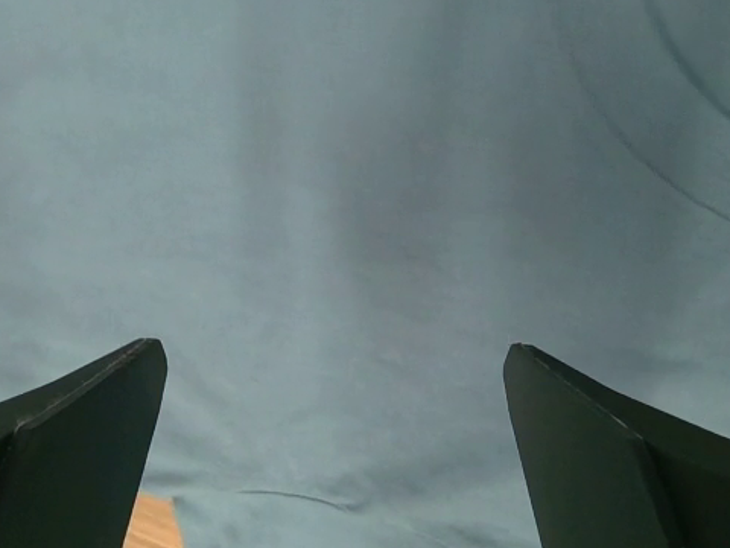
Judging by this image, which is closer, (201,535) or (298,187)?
(298,187)

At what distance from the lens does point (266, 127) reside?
23.2 centimetres

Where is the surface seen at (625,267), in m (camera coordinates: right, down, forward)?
(0.080, -0.002, 0.186)

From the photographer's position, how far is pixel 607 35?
0.569 ft

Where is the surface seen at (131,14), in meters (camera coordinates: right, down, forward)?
(-0.099, -0.110, 0.250)

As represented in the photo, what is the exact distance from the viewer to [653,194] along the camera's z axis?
17.8 centimetres

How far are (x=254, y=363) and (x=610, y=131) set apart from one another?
17.0 cm

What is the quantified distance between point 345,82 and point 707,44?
0.364 ft

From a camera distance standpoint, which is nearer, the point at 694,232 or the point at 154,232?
the point at 694,232

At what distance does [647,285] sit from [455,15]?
4.06 inches

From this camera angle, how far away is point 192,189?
257 mm

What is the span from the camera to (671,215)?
0.580 ft

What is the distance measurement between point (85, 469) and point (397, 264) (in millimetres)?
138

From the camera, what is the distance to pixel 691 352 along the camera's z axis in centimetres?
18.3

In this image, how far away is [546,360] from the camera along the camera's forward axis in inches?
5.10

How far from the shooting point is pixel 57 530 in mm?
93

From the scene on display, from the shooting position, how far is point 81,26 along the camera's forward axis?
0.865 feet

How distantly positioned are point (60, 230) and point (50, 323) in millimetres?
58

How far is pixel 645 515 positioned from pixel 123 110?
25.8 centimetres

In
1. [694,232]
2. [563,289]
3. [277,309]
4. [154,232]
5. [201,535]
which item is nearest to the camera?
[694,232]

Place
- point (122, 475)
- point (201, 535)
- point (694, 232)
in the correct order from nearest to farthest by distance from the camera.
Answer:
1. point (122, 475)
2. point (694, 232)
3. point (201, 535)

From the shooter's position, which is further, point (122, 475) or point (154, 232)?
point (154, 232)

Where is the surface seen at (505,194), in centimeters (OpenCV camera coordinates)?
(4.6, -2.6, 19.7)
